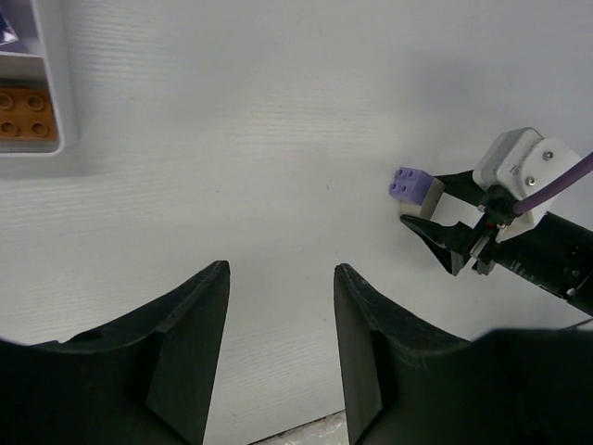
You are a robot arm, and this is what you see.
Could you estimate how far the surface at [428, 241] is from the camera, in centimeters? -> 36.9 centimeters
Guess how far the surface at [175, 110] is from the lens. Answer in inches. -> 11.1 inches
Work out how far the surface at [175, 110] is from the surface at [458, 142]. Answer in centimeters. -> 30.2 centimeters
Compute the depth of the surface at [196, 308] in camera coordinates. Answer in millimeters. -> 102 millimeters
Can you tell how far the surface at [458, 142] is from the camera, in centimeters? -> 40.3 centimeters
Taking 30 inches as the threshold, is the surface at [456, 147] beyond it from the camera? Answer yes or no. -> No
